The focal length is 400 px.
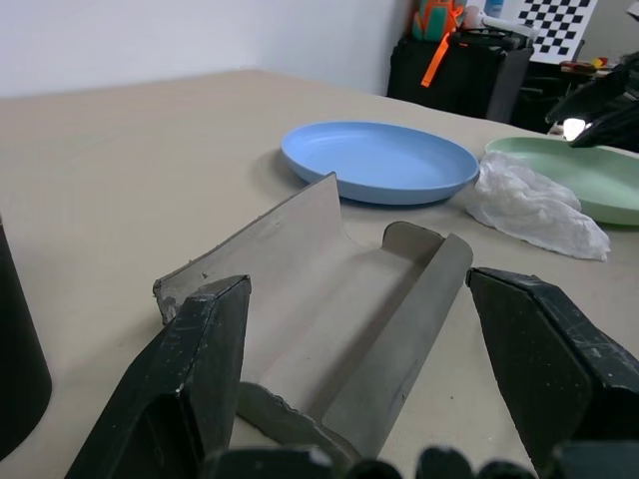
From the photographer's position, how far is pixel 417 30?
40.35 inches

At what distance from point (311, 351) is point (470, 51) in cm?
98.4

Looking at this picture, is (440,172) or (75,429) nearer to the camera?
(75,429)

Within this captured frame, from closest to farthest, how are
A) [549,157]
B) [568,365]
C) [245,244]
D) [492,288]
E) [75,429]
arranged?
[568,365], [492,288], [75,429], [245,244], [549,157]

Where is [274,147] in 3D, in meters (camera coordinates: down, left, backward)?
(-0.103, 0.047, -0.424)

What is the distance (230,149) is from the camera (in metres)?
0.406

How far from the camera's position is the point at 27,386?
142 millimetres

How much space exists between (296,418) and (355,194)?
8.40 inches

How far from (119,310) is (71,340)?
25 millimetres

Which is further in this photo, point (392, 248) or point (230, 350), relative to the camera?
point (392, 248)

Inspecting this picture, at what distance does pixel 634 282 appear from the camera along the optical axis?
0.878 ft

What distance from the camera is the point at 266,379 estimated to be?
0.175 metres

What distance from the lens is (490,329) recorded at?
92mm

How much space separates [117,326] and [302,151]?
0.886ft

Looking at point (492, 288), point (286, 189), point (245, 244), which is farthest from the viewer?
point (286, 189)

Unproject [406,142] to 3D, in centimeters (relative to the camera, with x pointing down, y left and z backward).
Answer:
(-11.8, -10.4, -45.8)

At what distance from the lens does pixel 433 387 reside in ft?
0.593

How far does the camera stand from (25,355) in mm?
140

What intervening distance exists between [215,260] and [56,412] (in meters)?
0.085

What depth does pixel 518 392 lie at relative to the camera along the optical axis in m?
0.079

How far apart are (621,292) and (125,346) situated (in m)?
0.301

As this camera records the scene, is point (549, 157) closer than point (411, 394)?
No

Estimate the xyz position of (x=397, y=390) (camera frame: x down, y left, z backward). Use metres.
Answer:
(0.056, -0.030, -0.148)
